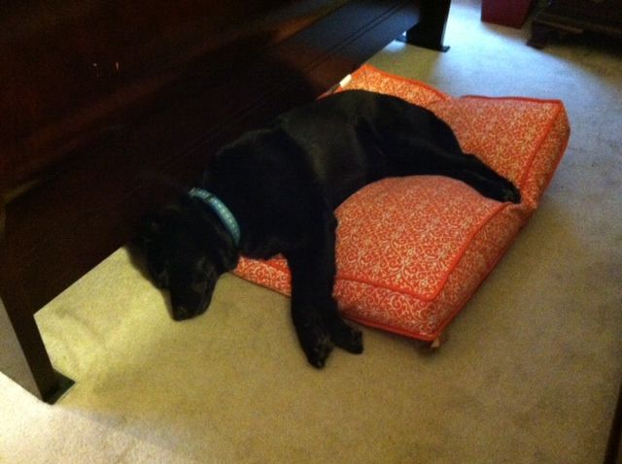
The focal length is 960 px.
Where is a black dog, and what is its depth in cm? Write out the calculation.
Location: (301, 204)
Edge pixels: (155, 282), (447, 125)
Size in the image = sqrt((447 - 155)^2 + (282 - 125)^2) = 332 px
Real size ≈ 75.6 cm
Depth = focal length * real size / size in the image = 960 * 75.6 / 332 = 218.6 cm
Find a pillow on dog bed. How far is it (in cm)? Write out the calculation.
Location: (433, 215)
Edge pixels: (343, 314), (544, 101)
Size in the image = sqrt((544 - 343)^2 + (314 - 101)^2) = 293 px
Real size ≈ 66.4 cm
Depth = focal length * real size / size in the image = 960 * 66.4 / 293 = 217.6 cm
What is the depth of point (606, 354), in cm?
205.5
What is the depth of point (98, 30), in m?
1.809
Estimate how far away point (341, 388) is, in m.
1.997
